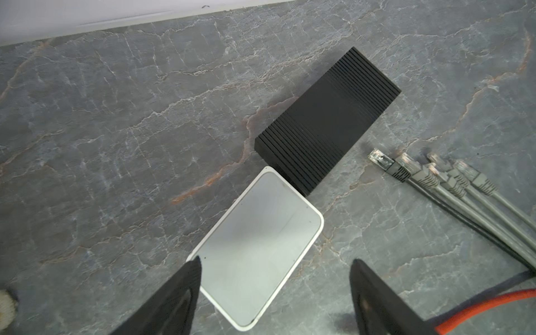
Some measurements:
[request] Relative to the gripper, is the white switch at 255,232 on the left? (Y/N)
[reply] Y.
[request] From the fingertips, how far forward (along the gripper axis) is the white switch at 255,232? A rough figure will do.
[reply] 5 centimeters.
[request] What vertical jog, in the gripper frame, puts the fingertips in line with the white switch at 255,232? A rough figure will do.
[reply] Down: 3 centimeters.
